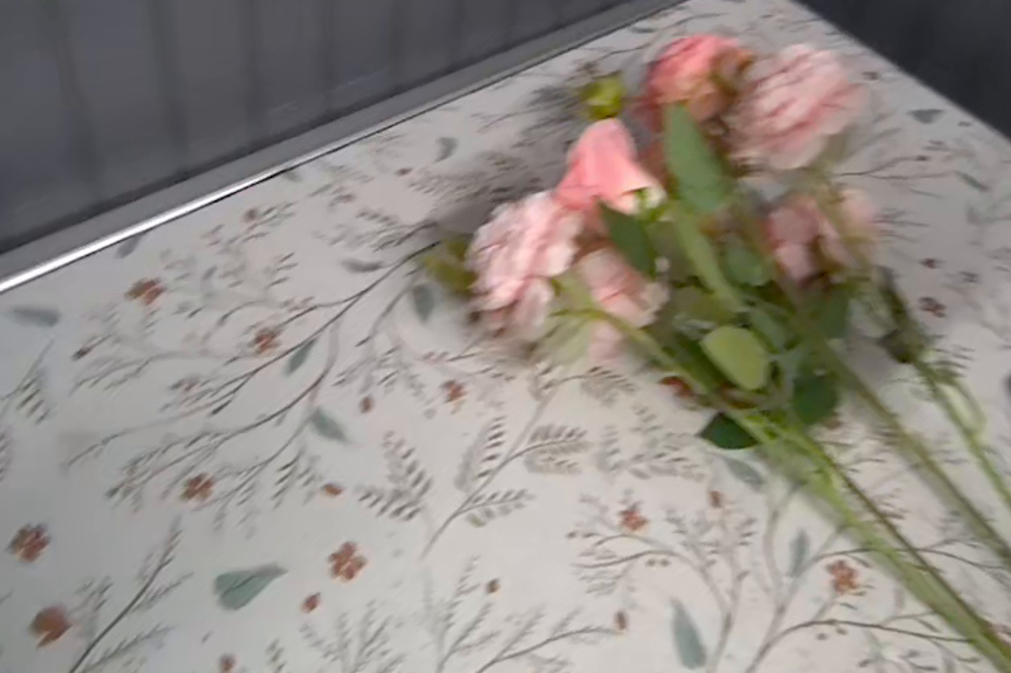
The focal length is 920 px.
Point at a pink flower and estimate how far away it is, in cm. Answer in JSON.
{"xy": [803, 100], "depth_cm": 50.2}
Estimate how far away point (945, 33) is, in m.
0.809
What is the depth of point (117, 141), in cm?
56.0
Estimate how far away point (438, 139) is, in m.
0.641
